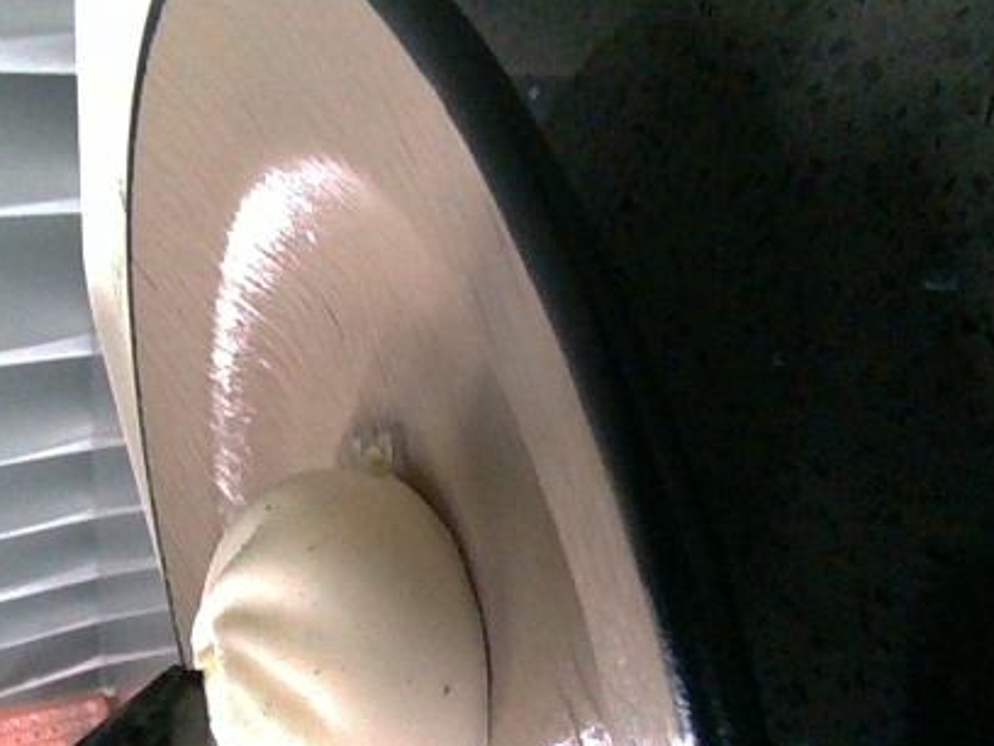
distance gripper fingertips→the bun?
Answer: roughly 3.7cm
